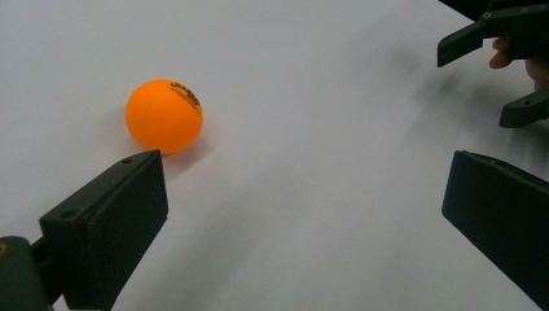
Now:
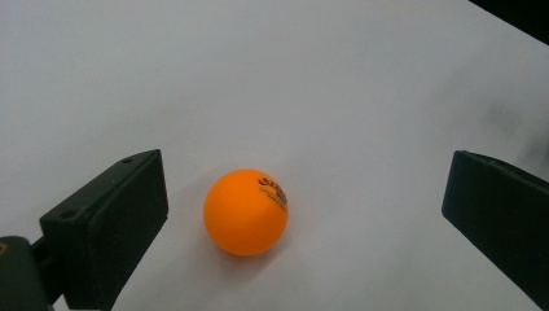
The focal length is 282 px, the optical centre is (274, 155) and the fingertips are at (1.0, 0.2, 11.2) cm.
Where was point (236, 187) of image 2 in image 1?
[150, 89]
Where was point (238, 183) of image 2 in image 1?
[152, 87]
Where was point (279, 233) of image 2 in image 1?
[192, 130]
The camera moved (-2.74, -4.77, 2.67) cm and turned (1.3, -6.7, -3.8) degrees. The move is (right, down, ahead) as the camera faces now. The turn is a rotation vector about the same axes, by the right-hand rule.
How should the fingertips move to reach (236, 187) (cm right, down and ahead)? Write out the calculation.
In image 1: (150, 89)
Lens distortion: small
Corrected for the turn = (150, 89) rotated by (-1.3, 6.7, 3.8) degrees = (192, 92)
Disparity in y = 92 − 187 = -95 px
Pixels from centre = 92 − 155 = -63 px
Depth = (focal length × move down − pixels from centre × move ahead) ÷ disparity = (282 × (-4.77) − (-63) × 2.67) ÷ (-95) = (-1345.14 − (-168.21)) ÷ (-95) = -1176.93 ÷ (-95) = 12.4 cm
Right of the camera = (x − centre x) × depth ÷ focal length = (236 − 274) × 12.4 ÷ 282 = -1.7 cm
Down from the camera = (y − centre y) × depth ÷ focal length = (187 − 155) × 12.4 ÷ 282 = 1.4 cm
From the fingertips = (right, down, depth) − fingertips = (-1.7, 1.4, 12.4) − (1.0, 0.2, 11.2) = (-2.7, 1.2, 1.2) cm
Between the fingers? maybe
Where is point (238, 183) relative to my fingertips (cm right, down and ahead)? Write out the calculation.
In image 1: (152, 87)
Lens distortion: small
Corrected for the turn = (152, 87) rotated by (-1.3, 6.7, 3.8) degrees = (194, 90)
Disparity in y = 90 − 183 = -93 px
Pixels from centre = 90 − 155 = -65 px
Depth = (focal length × move down − pixels from centre × move ahead) ÷ disparity = (282 × (-4.77) − (-65) × 2.67) ÷ (-93) = (-1345.14 − (-173.55)) ÷ (-93) = -1171.59 ÷ (-93) = 12.6 cm
Right of the camera = (x − centre x) × depth ÷ focal length = (238 − 274) × 12.6 ÷ 282 = -1.6 cm
Down from the camera = (y − centre y) × depth ÷ focal length = (183 − 155) × 12.6 ÷ 282 = 1.3 cm
From the fingertips = (right, down, depth) − fingertips = (-1.6, 1.3, 12.6) − (1.0, 0.2, 11.2) = (-2.6, 1.1, 1.4) cm
Between the fingers? maybe
